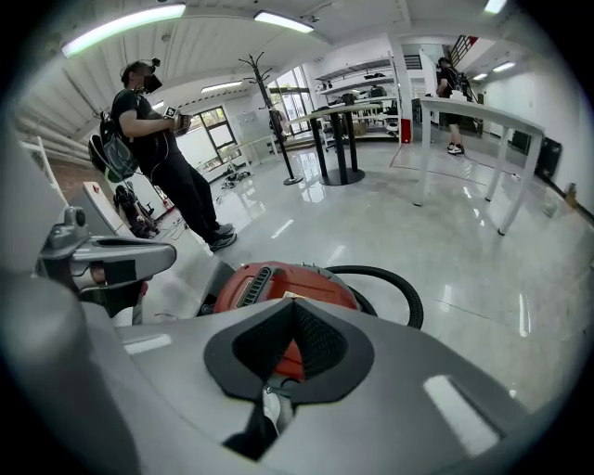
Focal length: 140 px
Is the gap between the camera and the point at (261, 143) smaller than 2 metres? no
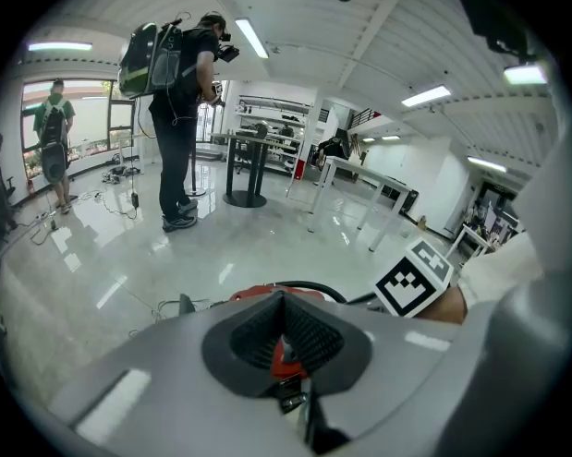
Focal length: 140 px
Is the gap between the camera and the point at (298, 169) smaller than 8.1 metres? yes
